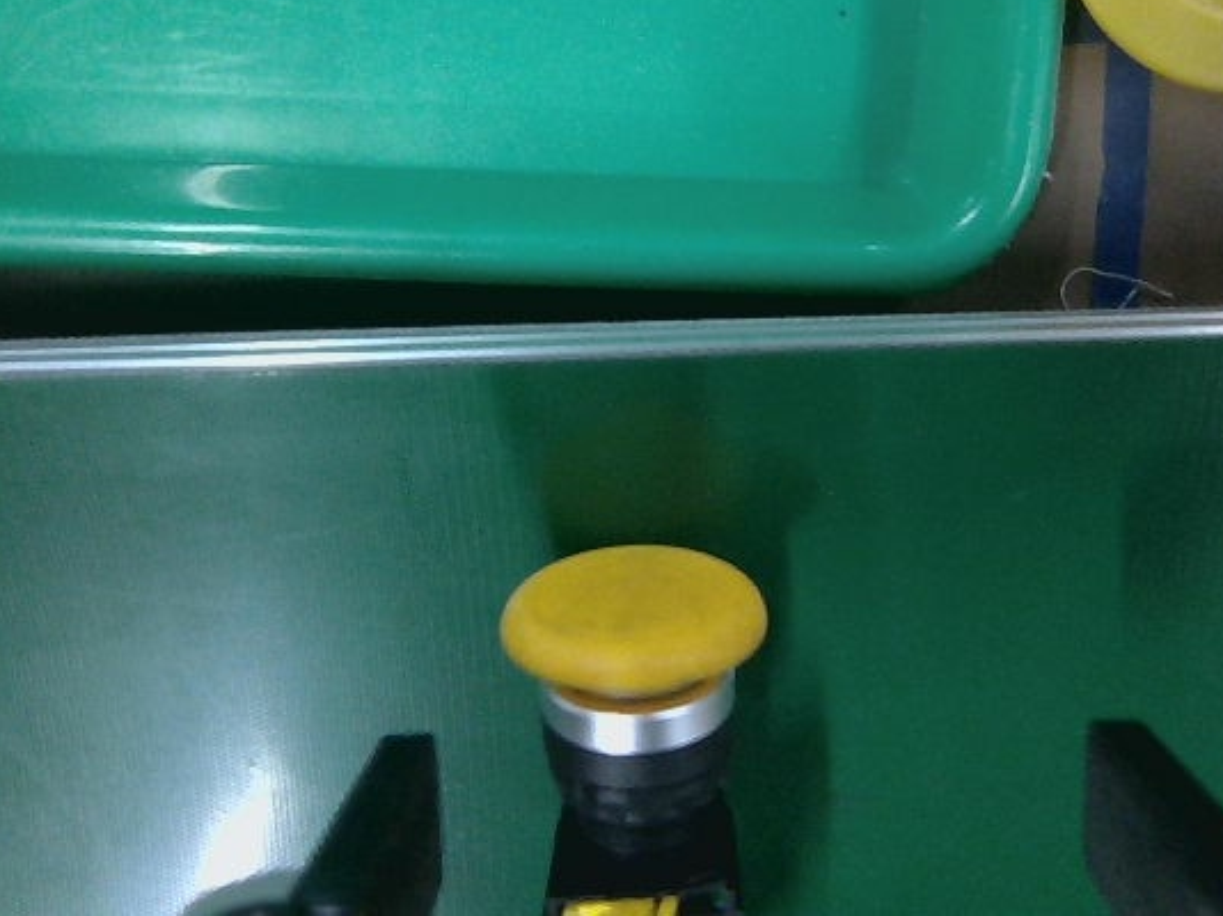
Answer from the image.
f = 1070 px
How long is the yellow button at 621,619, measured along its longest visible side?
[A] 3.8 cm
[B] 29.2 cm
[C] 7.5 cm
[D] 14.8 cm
A
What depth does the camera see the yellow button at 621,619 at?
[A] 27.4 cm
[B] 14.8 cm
B
